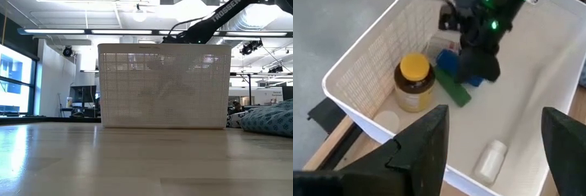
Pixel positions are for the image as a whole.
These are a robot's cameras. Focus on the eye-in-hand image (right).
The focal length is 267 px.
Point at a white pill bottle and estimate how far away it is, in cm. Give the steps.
Position in the image: (491, 158)
Endpoints: (480, 156), (501, 166)
Size in the image = sqrt((501 - 480)^2 + (166 - 156)^2) = 23 px
Physical size: about 4.3 cm
Distance = focal length * physical size / size in the image = 267 * 4.3 / 23 = 49.9 cm
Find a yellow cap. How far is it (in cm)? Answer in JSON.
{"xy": [414, 66], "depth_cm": 44.7}
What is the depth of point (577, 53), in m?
0.463
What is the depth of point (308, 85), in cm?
134.9
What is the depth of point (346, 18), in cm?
157.4
